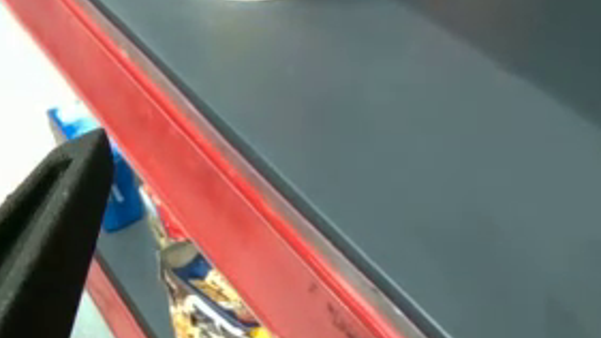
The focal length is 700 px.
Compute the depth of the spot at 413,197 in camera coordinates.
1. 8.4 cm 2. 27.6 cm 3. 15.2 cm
2
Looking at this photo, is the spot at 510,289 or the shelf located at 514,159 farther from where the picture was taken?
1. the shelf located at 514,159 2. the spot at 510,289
1
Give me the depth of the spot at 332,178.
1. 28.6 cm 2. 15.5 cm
1
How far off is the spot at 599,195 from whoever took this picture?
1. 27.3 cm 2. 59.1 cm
1
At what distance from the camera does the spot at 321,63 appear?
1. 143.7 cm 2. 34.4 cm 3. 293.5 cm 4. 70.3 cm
2
